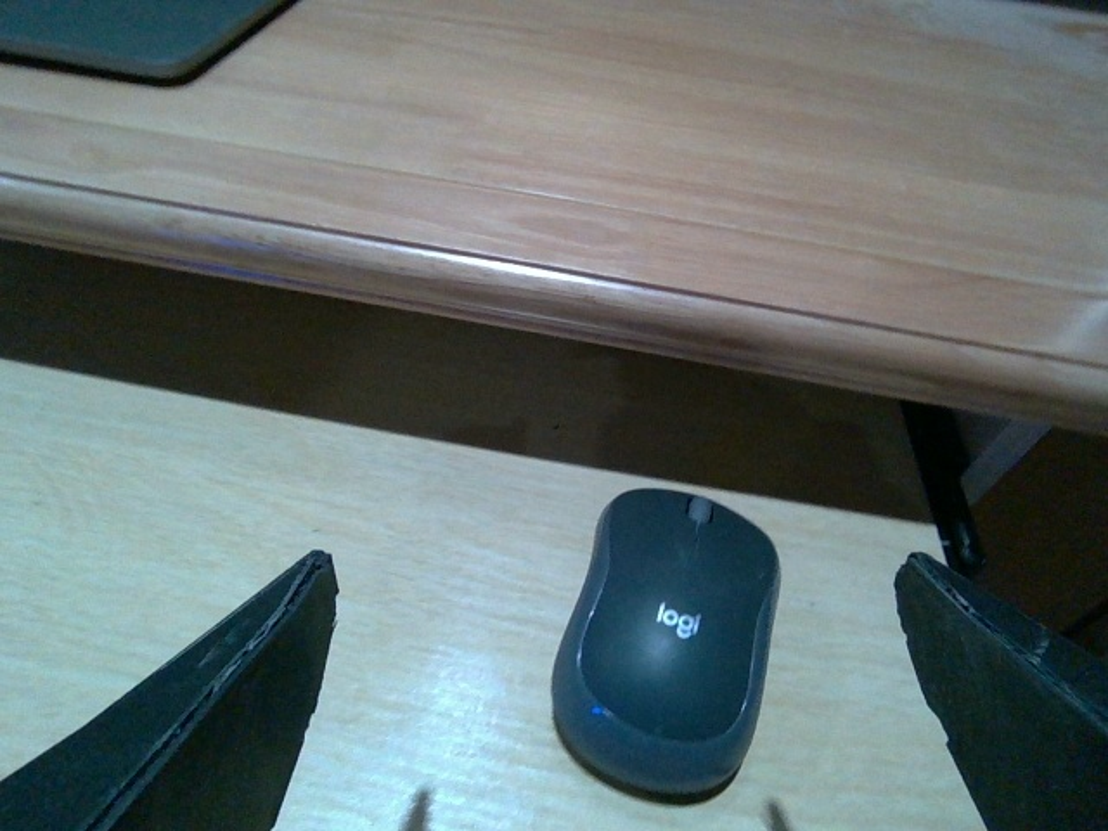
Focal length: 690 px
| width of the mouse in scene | 5.3 centimeters. |
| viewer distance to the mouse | 17.6 centimeters. |
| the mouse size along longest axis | 8.4 centimeters. |
